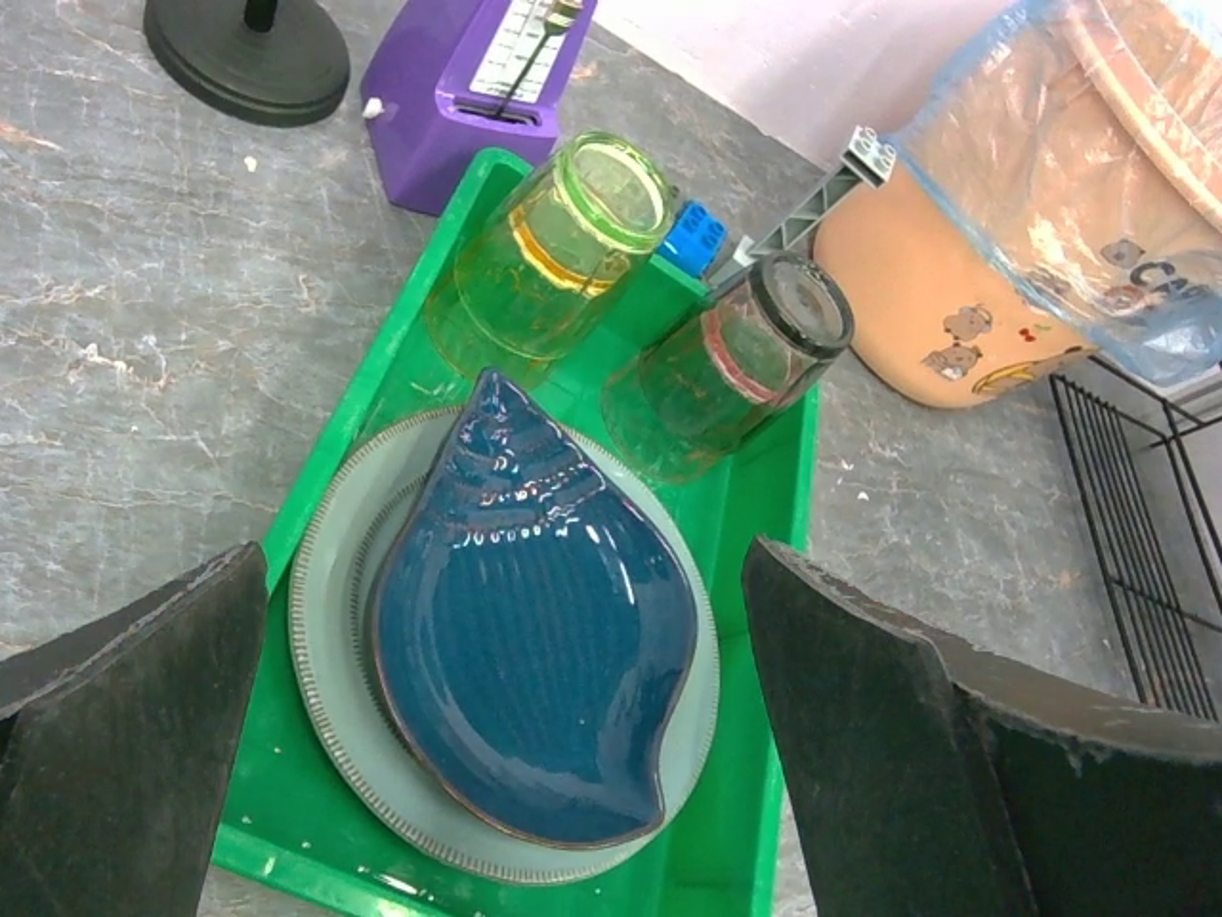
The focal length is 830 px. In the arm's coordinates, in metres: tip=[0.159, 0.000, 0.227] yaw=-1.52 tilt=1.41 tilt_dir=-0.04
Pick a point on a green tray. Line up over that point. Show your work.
Green tray: pixel (726, 831)
Going straight down, the gripper lands at: (247, 755)
Gap right in the picture ≈ 0.202 m
Gap up in the picture ≈ -0.023 m
Picture right, in the arm's axes = (cos(yaw), sin(yaw)) = (cos(-1.52), sin(-1.52)) = (0.051, -0.999)
Picture up, in the arm's axes = (-sin(yaw), cos(yaw)) = (0.999, 0.051)
Move = gap right × picture right + gap up × picture up = 0.202 × (0.051, -0.999) + (-0.023) × (0.999, 0.051) = (-0.013, -0.203) m
New position = tip + move = (0.159, 0.000) + (-0.013, -0.203) = (0.146, -0.203) m
Length of the move = √((-0.013)² + (-0.203)²) = 0.203 m
Already lined up (within 0.02 m)? 0.203 ≥ 0.02, so no
